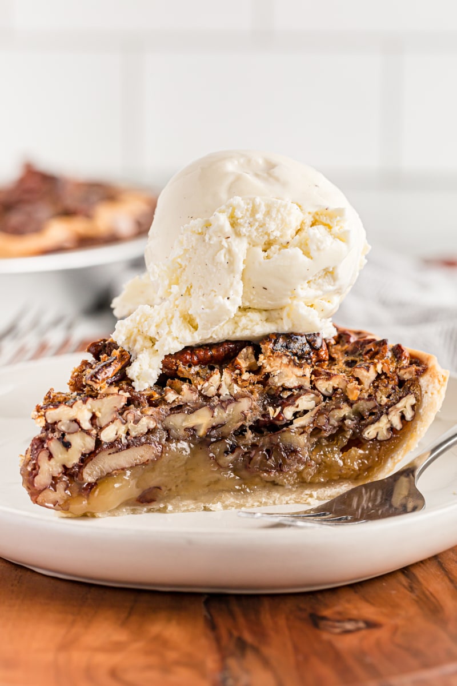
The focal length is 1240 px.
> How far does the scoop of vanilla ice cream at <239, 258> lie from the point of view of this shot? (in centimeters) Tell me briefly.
Its depth is about 33.6 centimetres.
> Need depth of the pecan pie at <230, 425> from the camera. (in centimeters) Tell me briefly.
34.0 centimetres from the camera.
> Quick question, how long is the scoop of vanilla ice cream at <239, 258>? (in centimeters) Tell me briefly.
About 7.4 centimetres, I think.
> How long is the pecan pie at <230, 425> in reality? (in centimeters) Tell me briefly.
That's around 11.6 centimetres.
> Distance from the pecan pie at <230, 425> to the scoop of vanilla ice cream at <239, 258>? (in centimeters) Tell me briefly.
About 4.6 centimetres.
